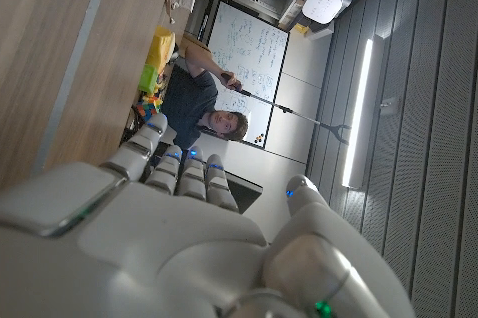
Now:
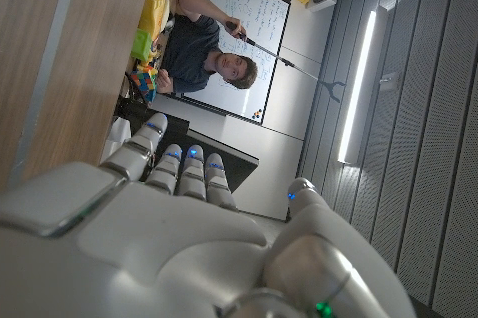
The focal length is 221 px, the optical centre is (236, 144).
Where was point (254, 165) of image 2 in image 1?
[258, 193]
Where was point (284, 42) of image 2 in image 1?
[284, 69]
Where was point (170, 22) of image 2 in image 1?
[175, 54]
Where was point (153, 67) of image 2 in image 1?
[158, 97]
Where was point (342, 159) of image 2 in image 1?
[346, 183]
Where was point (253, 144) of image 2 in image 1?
[256, 170]
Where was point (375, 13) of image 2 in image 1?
[372, 41]
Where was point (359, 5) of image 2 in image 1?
[356, 34]
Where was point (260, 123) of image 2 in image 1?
[262, 147]
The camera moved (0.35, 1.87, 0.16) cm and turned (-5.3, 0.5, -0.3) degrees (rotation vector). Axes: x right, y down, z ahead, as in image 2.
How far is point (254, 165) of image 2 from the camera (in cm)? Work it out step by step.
Match in image 1: (258, 193)
Lens distortion: small
Corrected for the turn = (258, 193) rotated by (5.3, -0.5, 0.3) degrees = (256, 172)
Shift in y = 172 - 165 = 7 px, too small to triangulate
Depth by eye ≈ 82.0 cm
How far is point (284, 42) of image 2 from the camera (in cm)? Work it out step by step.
Match in image 1: (284, 69)
Lens distortion: small, but non-square pixels can throw off triangulation
Depth by eye ≈ 244.0 cm
